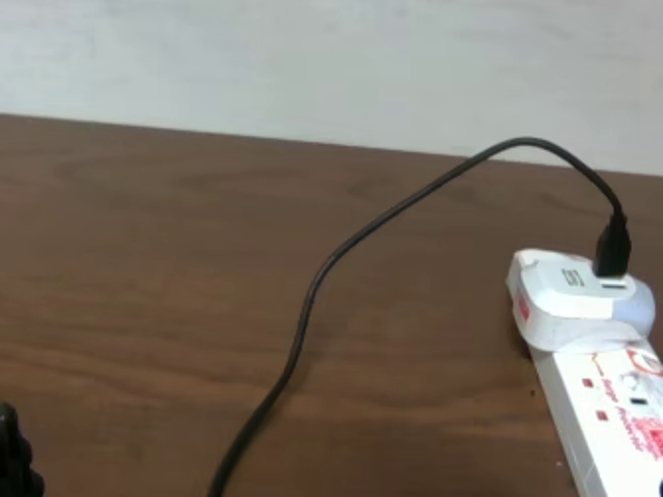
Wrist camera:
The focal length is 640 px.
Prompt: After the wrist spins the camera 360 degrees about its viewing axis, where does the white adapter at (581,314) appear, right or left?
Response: Right

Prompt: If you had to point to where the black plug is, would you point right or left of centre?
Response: Right

